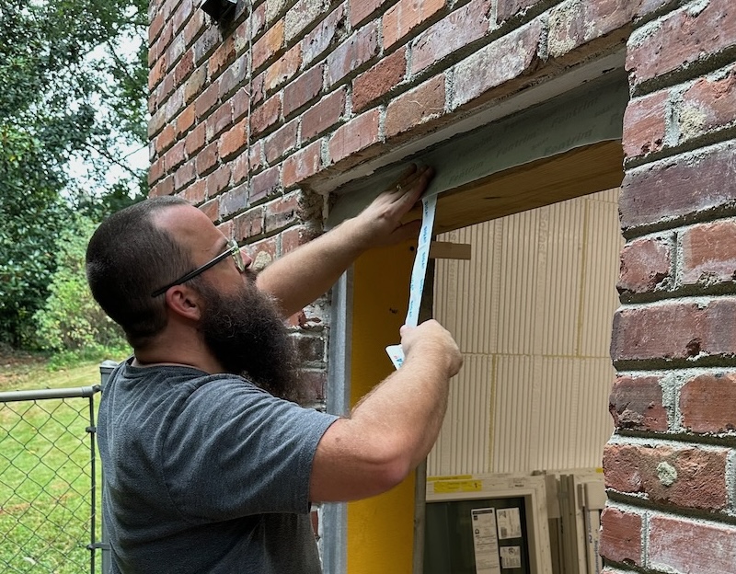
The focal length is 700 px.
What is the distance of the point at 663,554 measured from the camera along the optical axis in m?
0.96

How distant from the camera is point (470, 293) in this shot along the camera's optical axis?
2.83 metres

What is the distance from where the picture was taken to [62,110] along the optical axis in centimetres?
1092

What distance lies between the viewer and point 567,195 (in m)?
1.78

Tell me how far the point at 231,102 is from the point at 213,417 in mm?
1476

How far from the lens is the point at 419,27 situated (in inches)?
60.6

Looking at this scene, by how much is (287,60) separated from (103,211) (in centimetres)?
1060

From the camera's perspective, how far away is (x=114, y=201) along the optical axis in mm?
12039

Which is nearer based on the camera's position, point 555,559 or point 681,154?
point 681,154

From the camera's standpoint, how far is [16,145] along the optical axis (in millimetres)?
8789

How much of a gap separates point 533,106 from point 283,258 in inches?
31.4

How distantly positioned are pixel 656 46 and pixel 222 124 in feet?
5.79

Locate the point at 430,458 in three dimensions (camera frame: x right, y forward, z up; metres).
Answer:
(0.24, 2.76, -0.67)

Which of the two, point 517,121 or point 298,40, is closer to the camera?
point 517,121

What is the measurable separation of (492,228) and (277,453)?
1932 mm

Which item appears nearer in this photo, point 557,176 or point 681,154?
point 681,154

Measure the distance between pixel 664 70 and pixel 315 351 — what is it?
1.32 metres

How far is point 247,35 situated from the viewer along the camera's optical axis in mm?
2332

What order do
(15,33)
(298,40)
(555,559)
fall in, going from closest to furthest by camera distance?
(298,40), (555,559), (15,33)

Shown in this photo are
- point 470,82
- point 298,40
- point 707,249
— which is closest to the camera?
point 707,249

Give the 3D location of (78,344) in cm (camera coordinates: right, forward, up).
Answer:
(-499, 1215, -99)

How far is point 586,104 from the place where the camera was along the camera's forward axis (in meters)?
1.30

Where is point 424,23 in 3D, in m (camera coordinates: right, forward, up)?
(0.12, 1.52, 0.57)
